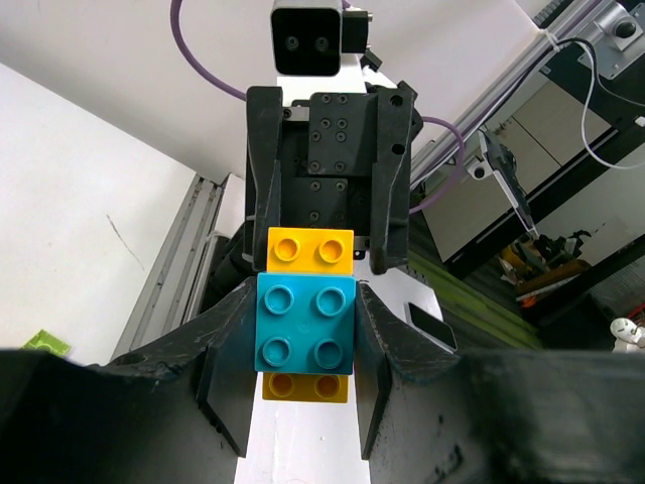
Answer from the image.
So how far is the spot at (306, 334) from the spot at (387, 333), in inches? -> 1.6
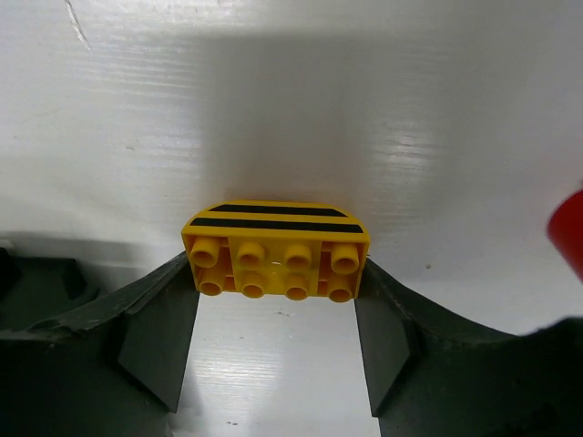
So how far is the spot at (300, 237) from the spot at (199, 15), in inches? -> 2.9
